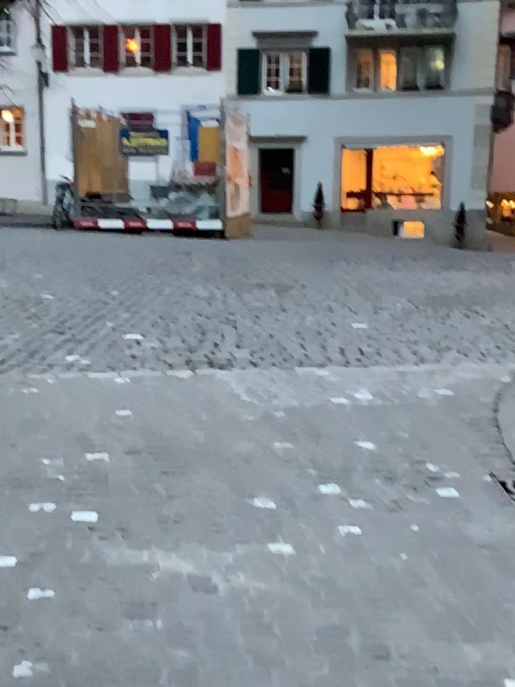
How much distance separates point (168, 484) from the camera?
4.60 m

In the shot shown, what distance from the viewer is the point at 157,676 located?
9.38 feet

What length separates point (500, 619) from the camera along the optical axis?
11.1 feet

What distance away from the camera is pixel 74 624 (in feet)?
10.4

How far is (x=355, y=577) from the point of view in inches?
145

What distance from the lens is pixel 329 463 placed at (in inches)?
196

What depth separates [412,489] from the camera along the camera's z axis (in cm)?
469
